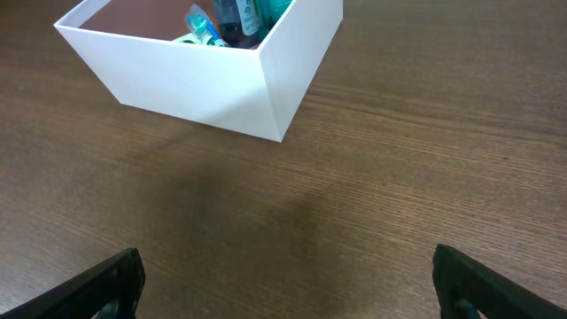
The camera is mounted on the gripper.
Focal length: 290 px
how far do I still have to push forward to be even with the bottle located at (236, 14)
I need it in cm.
25.3 cm.

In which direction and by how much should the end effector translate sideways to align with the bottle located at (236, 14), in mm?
46 mm left.

